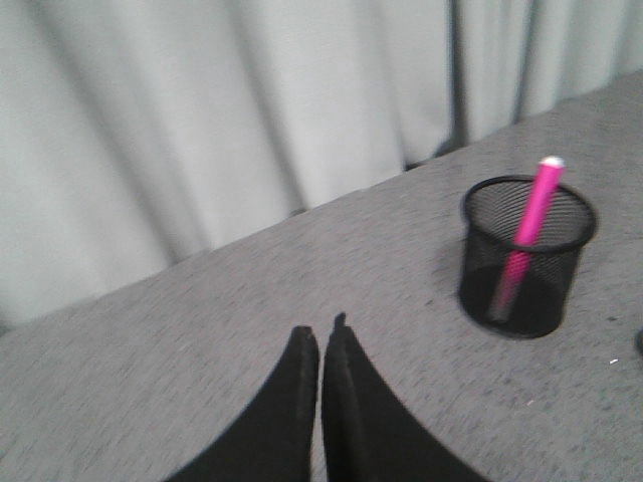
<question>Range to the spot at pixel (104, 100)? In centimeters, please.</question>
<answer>about 40.3 cm</answer>
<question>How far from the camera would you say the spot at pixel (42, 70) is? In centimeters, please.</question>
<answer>about 34.0 cm</answer>
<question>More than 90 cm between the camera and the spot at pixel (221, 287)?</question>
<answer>no</answer>
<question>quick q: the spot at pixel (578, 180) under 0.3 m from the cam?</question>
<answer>no</answer>
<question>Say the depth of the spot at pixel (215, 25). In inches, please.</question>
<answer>about 16.0 in</answer>
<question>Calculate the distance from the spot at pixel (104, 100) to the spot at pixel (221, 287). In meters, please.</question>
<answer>about 0.186 m</answer>
